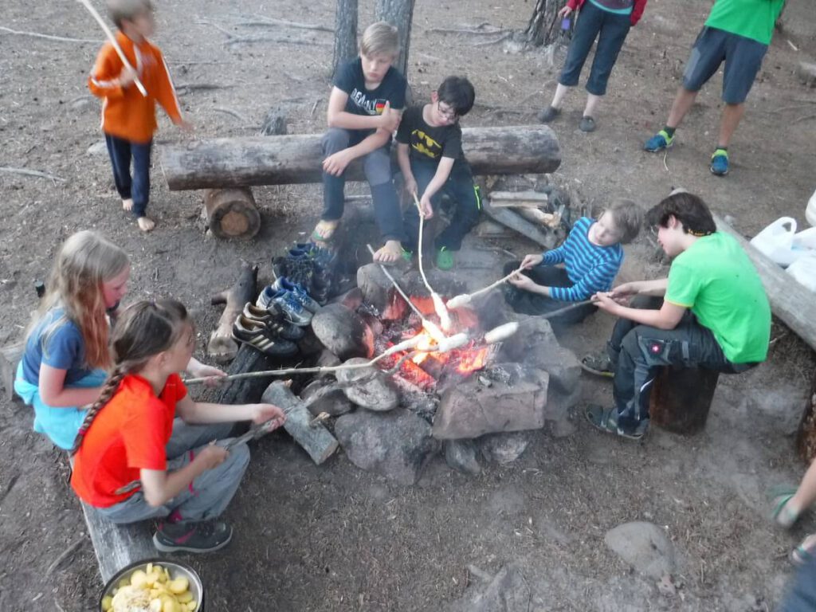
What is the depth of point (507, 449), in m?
3.66
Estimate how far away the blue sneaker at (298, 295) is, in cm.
406.6
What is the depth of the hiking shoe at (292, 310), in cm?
397.5
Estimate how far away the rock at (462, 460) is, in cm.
365.2
